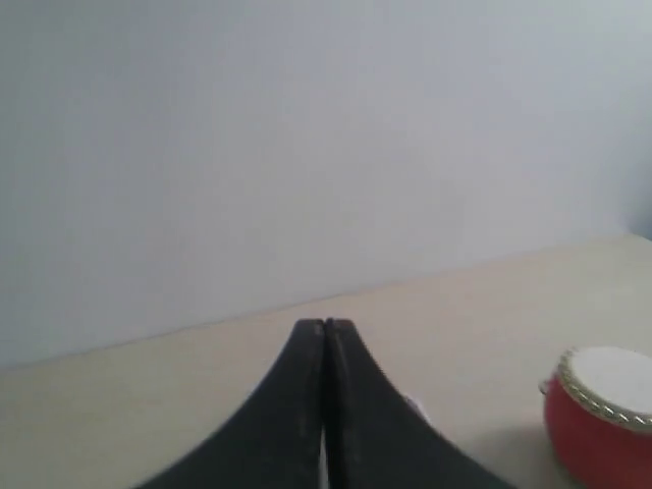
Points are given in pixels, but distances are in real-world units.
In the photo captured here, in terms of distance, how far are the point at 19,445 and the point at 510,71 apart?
84.0cm

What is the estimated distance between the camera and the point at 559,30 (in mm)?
804

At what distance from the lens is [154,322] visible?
0.751 meters

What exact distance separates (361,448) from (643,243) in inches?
45.92

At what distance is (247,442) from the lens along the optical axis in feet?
0.224

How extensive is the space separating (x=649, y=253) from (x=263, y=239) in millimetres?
768

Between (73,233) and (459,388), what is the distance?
535mm

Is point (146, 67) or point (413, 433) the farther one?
point (146, 67)

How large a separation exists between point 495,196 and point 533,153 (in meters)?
0.099

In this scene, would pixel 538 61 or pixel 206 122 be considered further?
pixel 538 61

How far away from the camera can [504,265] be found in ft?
3.139

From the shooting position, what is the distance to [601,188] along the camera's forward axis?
99.2cm

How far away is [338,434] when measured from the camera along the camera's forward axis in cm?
7.9

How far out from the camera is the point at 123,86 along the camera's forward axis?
60.8cm

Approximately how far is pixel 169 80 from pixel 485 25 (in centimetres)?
46.5

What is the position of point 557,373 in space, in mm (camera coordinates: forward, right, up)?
(524, 242, -157)

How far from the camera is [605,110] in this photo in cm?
91.7

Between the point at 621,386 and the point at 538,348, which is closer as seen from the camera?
the point at 621,386

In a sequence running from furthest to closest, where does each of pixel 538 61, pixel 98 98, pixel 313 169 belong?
pixel 538 61
pixel 313 169
pixel 98 98

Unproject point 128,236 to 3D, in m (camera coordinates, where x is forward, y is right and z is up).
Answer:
(0.687, -0.266, -0.020)

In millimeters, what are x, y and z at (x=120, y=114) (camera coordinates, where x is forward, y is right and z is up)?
(620, -250, 132)

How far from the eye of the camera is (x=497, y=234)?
36.96 inches

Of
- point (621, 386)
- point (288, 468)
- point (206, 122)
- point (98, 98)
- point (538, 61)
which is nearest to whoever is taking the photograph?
point (288, 468)
